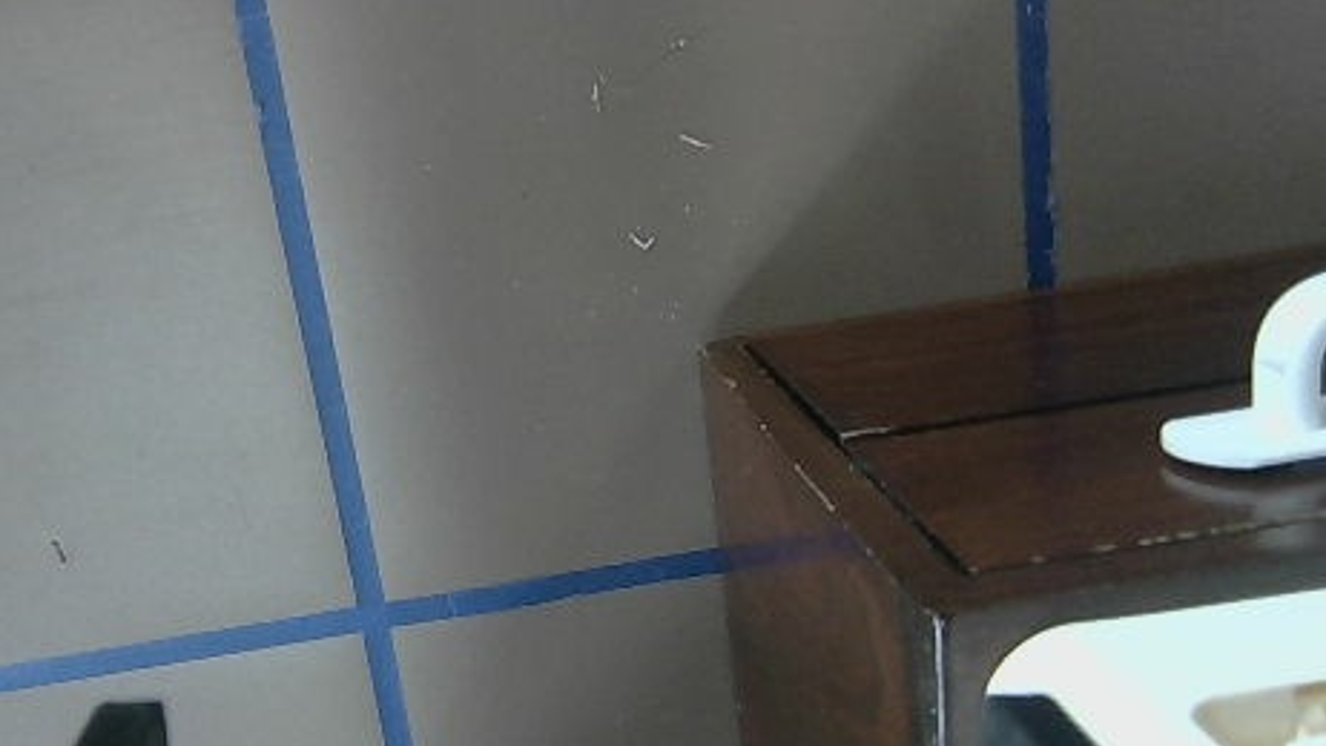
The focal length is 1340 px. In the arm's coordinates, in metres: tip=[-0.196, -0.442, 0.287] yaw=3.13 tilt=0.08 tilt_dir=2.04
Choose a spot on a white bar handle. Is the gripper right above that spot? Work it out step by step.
White bar handle: at (1292, 423)
Spot straight below the gripper: (498, 263)
Offset right in the image ≈ 0.157 m
Offset up in the image ≈ -0.005 m
Image right, in the arm's axes = (cos(yaw), sin(yaw)) = (cos(3.13), sin(3.13)) = (-1.000, 0.012)
Image up, in the arm's axes = (-sin(yaw), cos(yaw)) = (-0.012, -1.000)
Move = offset right × image right + offset up × image up = 0.157 × (-1.000, 0.012) + (-0.005) × (-0.012, -1.000) = (-0.157, 0.007) m
Target = tip + move = (-0.196, -0.442) + (-0.157, 0.007) = (-0.353, -0.435) m
Length of the move = √((-0.157)² + 0.007²) = 0.157 m
Lined up (within 0.02 m)? 0.157 ≥ 0.02, so no
